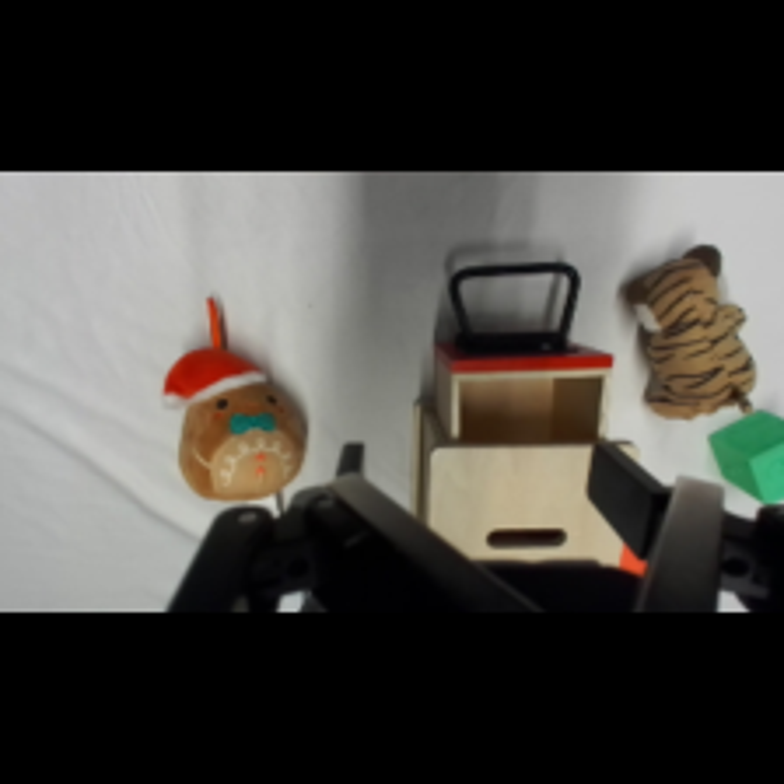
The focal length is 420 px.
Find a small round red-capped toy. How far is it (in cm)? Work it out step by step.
Position in the image: (243, 439)
Edge pixels: (178, 364), (277, 491)
Span in pixels = sqrt((277 - 178)^2 + (491 - 364)^2) = 161 px
Physical span: about 13.0 cm
Depth = focal length * physical span / span in pixels = 420 * 13.0 / 161 = 33.9 cm
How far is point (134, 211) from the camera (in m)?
0.349
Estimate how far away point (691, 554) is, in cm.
8.2
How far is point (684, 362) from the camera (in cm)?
35.2
